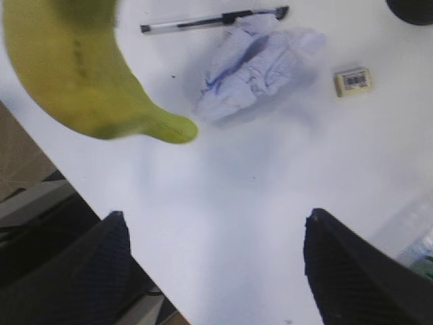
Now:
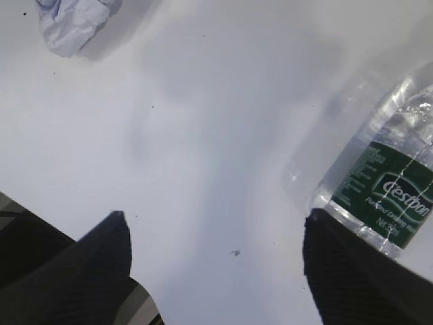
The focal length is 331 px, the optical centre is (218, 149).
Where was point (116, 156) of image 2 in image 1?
[213, 209]
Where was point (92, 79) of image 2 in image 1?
[212, 142]
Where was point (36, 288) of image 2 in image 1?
on the gripper
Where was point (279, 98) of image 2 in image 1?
[359, 198]
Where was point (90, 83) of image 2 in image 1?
[209, 144]
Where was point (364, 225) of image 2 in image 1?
out of view
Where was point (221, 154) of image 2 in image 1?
[302, 231]
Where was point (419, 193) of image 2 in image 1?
out of view
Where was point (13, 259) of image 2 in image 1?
[32, 268]
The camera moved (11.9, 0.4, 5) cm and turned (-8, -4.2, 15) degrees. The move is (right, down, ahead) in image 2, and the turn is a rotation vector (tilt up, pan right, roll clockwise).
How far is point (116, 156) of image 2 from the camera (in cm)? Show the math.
In image 1: (213, 209)
Lens distortion: small
Corrected for the turn = (213, 209) rotated by (8, 4.2, -15) degrees = (246, 159)
Shift in x = 246 - 116 = 130 px
Pixels from centre = 246 - 218 = 28 px
Depth = (focal length * move right - pixels from centre * move ahead) / shift = (331 * 11.9 - 28 * 5) / 130 = (3938.9 - 140) / 130 = 3798.9 / 130 = 29.2 cm
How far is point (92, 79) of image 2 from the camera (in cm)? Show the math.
In image 1: (212, 142)
Lens distortion: small
Corrected for the turn = (212, 142) rotated by (8, 4.2, -15) degrees = (228, 94)
Shift in x = 228 - 92 = 136 px
Pixels from centre = 228 - 218 = 10 px
Depth = (focal length * move right - pixels from centre * move ahead) / shift = (331 * 11.9 - 10 * 5) / 136 = (3938.9 - 50) / 136 = 3888.9 / 136 = 28.6 cm
